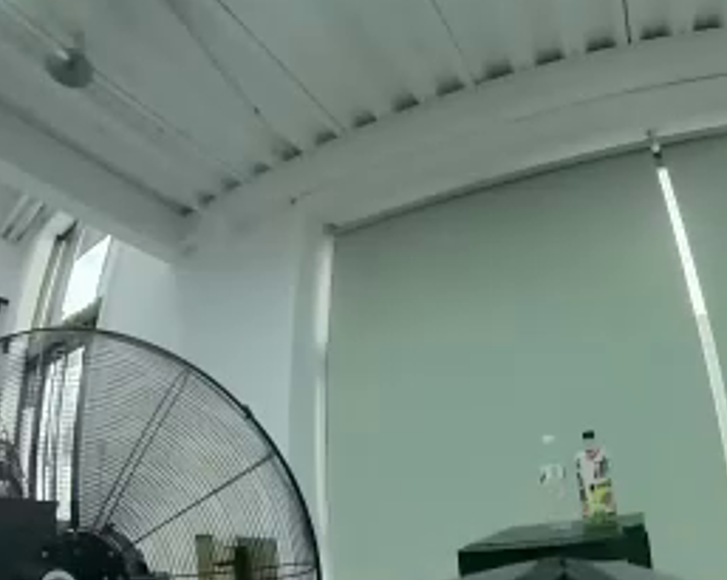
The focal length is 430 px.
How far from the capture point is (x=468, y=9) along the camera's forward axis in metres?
1.644

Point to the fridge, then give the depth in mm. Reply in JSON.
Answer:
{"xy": [555, 541], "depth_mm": 693}

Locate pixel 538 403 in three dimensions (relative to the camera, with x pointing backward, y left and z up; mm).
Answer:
(-1515, -650, -437)

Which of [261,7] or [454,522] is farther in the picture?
[261,7]

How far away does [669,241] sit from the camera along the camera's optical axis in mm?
1413

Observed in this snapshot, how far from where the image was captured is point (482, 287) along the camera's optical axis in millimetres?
1862

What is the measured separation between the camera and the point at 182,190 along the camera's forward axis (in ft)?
9.658

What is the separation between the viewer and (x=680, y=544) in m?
1.004

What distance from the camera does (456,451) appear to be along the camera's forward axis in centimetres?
165.7

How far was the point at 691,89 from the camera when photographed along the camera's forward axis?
1424 mm

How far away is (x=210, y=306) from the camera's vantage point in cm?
269.5

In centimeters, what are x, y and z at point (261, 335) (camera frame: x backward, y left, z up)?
(-230.9, 51.8, -22.1)

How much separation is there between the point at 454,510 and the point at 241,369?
4.253 ft

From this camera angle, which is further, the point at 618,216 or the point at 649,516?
the point at 618,216

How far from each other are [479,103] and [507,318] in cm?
103.1

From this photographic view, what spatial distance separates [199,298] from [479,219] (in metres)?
1.775

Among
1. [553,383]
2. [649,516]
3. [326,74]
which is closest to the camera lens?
[649,516]

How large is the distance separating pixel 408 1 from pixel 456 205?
0.944m
